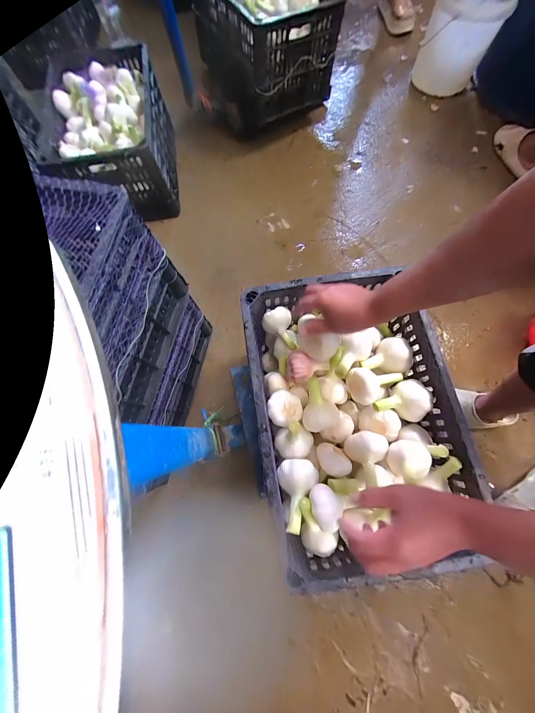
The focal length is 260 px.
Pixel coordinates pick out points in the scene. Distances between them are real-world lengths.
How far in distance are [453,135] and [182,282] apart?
1235 mm

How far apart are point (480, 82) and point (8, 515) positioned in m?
1.713

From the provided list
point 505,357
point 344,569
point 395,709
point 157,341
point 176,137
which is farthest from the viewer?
point 176,137

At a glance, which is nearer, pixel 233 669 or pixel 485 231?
pixel 485 231

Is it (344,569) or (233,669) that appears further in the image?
(233,669)

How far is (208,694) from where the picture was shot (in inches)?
22.03

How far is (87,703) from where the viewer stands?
0.093 meters

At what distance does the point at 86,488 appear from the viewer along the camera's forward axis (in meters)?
0.115

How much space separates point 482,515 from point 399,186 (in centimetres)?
105.3

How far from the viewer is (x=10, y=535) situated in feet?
0.318

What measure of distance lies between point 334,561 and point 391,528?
0.161 meters

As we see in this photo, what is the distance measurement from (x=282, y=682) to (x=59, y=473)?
804 mm

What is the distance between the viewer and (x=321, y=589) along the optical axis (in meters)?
0.330

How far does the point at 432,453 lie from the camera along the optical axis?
15.84 inches

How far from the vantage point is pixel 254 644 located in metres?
0.587

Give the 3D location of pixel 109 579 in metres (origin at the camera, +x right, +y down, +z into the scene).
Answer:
(-0.065, 0.092, 0.108)

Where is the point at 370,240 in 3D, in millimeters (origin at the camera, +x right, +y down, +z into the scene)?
(345, -390, 877)

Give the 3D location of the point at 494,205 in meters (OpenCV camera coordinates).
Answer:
(0.205, -0.137, 0.236)

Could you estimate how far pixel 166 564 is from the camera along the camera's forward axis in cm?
60.8

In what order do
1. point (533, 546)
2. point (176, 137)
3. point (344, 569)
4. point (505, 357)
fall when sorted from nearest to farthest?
point (533, 546) < point (344, 569) < point (505, 357) < point (176, 137)

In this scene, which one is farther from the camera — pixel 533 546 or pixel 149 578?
pixel 149 578

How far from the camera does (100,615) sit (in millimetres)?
103

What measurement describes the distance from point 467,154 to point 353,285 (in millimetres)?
1082
